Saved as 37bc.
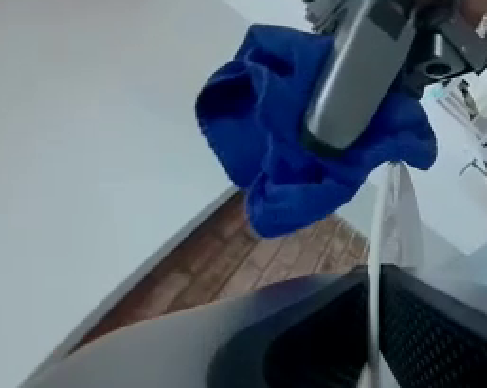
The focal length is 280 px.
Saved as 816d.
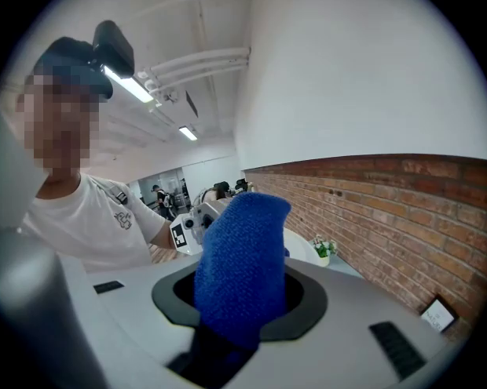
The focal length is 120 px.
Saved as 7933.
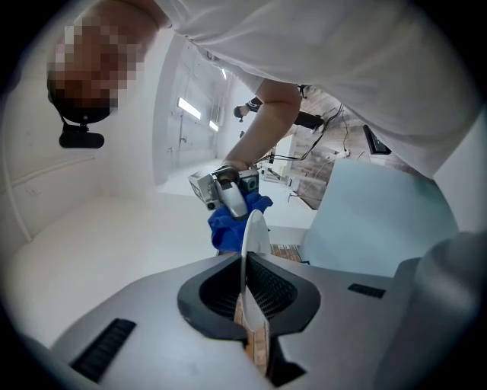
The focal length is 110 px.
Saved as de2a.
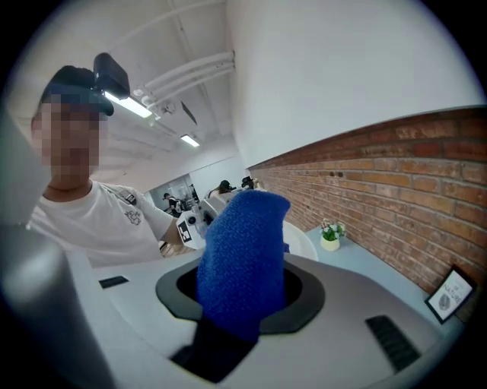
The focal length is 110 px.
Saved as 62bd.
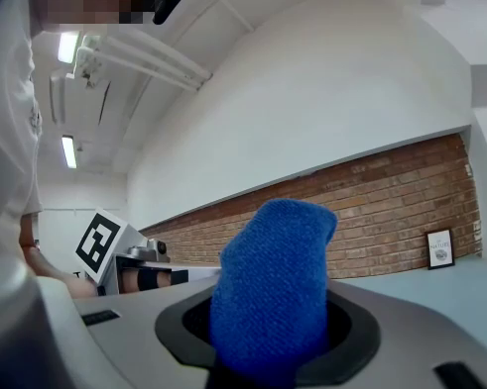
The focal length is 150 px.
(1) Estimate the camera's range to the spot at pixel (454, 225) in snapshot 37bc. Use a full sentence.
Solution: The spot at pixel (454, 225) in snapshot 37bc appears at a camera distance of 83.1 cm.
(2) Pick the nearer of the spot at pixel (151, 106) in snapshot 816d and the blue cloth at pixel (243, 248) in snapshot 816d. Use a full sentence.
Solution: Between the spot at pixel (151, 106) in snapshot 816d and the blue cloth at pixel (243, 248) in snapshot 816d, the one that comes first in depth is the blue cloth at pixel (243, 248) in snapshot 816d.
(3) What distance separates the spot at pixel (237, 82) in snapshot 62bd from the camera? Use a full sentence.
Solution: The camera sees the spot at pixel (237, 82) in snapshot 62bd at a depth of 115.5 cm.
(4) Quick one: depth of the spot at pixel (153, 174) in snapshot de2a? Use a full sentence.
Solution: The scene depth at the spot at pixel (153, 174) in snapshot de2a is 435.6 cm.
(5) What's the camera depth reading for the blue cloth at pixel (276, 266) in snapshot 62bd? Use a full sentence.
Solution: In camera coordinates, the blue cloth at pixel (276, 266) in snapshot 62bd has a depth of 6.1 cm.
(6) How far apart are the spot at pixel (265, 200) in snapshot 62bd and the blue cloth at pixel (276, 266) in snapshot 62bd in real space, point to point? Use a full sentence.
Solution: As the crow flies, the spot at pixel (265, 200) in snapshot 62bd to the blue cloth at pixel (276, 266) in snapshot 62bd is 101.7 cm.
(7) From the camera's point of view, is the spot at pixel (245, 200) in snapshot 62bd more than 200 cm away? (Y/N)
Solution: N
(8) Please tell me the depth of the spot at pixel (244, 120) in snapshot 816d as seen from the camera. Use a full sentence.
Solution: Along the camera's viewing axis, the spot at pixel (244, 120) in snapshot 816d is 200.5 cm out.
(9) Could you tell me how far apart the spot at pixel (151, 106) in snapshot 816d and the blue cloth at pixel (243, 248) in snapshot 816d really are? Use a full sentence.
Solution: In the real scene, the spot at pixel (151, 106) in snapshot 816d and the blue cloth at pixel (243, 248) in snapshot 816d are separated by 246.9 cm, point to point.
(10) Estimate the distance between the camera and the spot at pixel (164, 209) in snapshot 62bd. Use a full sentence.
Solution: The camera is separated from the spot at pixel (164, 209) in snapshot 62bd by 188.3 cm.
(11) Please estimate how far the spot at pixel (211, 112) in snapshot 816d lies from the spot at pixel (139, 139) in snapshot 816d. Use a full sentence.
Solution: As the crow flies, the spot at pixel (211, 112) in snapshot 816d to the spot at pixel (139, 139) in snapshot 816d is 285.1 cm.
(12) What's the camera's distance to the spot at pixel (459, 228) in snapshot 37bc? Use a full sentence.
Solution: The range from the camera to the spot at pixel (459, 228) in snapshot 37bc is 83.5 cm.
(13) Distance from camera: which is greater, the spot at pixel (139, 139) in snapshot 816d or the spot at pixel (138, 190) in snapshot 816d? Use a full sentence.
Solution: Of the two, the spot at pixel (139, 139) in snapshot 816d and the spot at pixel (138, 190) in snapshot 816d, the farther is the spot at pixel (138, 190) in snapshot 816d.
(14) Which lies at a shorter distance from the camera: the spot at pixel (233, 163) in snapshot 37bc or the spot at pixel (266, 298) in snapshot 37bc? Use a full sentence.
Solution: Of the spot at pixel (266, 298) in snapshot 37bc and the spot at pixel (233, 163) in snapshot 37bc, the one nearer the lens is the spot at pixel (266, 298) in snapshot 37bc.
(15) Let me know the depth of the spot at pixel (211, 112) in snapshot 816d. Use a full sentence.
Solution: The distance between the lens and the spot at pixel (211, 112) in snapshot 816d is 282.1 cm.
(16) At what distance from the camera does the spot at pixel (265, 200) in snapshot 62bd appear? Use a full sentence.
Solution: The spot at pixel (265, 200) in snapshot 62bd is at a depth of 106.9 cm.
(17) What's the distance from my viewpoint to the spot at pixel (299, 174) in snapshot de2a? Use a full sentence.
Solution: The distance between the camera and the spot at pixel (299, 174) in snapshot de2a comes out to 105.9 cm.
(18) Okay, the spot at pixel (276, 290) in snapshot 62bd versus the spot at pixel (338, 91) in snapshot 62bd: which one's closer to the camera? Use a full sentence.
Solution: Between the spot at pixel (276, 290) in snapshot 62bd and the spot at pixel (338, 91) in snapshot 62bd, the one closer to the camera is the spot at pixel (276, 290) in snapshot 62bd.
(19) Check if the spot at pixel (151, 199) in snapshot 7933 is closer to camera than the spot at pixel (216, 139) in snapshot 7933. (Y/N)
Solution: Y
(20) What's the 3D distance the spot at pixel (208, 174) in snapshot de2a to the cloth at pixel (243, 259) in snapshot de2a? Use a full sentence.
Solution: Taking depth into account, the spot at pixel (208, 174) in snapshot de2a and the cloth at pixel (243, 259) in snapshot de2a are 502.2 cm apart.
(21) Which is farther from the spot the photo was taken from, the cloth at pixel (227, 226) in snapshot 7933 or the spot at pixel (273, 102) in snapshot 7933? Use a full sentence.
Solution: Of the pair the cloth at pixel (227, 226) in snapshot 7933 and the spot at pixel (273, 102) in snapshot 7933, the one farther out is the spot at pixel (273, 102) in snapshot 7933.
